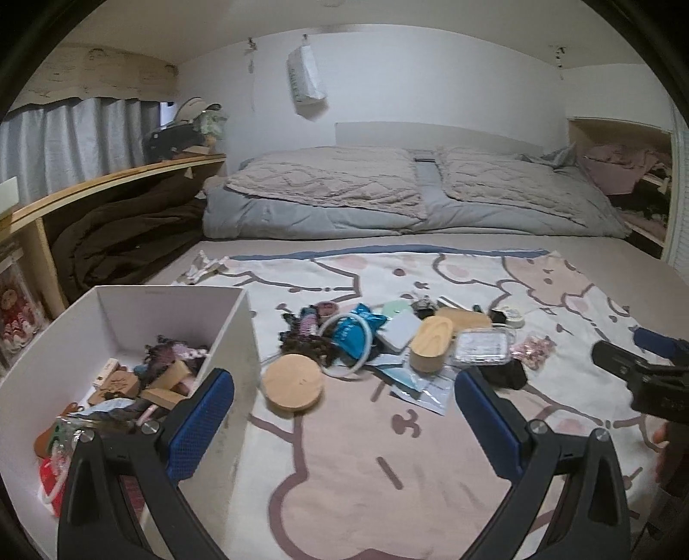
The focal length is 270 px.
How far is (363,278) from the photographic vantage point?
51.6cm

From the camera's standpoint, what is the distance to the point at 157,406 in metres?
0.179

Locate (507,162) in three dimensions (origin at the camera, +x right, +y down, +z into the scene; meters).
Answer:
(0.704, -0.569, 0.863)

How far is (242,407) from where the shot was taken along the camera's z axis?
0.235 meters

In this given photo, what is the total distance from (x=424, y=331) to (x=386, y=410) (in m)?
0.110

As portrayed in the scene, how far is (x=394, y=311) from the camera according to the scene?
1.277 ft

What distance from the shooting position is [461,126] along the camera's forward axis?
1006 mm

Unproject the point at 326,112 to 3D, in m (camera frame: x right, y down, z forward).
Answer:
(-0.072, -0.846, 1.010)

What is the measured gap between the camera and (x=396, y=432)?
0.758 feet

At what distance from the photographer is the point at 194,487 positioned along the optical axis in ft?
0.398

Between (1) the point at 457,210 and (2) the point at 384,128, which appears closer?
(1) the point at 457,210

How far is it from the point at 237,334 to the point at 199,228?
736 mm

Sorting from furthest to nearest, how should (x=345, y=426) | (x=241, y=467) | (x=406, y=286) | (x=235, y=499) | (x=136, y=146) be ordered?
(x=136, y=146), (x=406, y=286), (x=345, y=426), (x=241, y=467), (x=235, y=499)

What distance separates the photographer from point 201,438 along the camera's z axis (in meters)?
0.073

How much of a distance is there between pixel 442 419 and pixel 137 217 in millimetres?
740

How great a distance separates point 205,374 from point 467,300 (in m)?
0.421

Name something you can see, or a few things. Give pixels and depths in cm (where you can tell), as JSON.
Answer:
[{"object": "white shoebox", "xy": [234, 344], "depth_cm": 22.2}, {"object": "round wooden lid", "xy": [293, 385], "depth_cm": 27.3}, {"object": "clear plastic case", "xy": [482, 348]}, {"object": "cartoon-print blanket", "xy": [430, 452], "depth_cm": 20.5}, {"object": "blue packet", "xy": [355, 329], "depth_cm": 32.3}, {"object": "oval wooden box", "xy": [430, 343], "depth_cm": 29.2}]

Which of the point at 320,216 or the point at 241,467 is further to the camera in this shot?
the point at 320,216
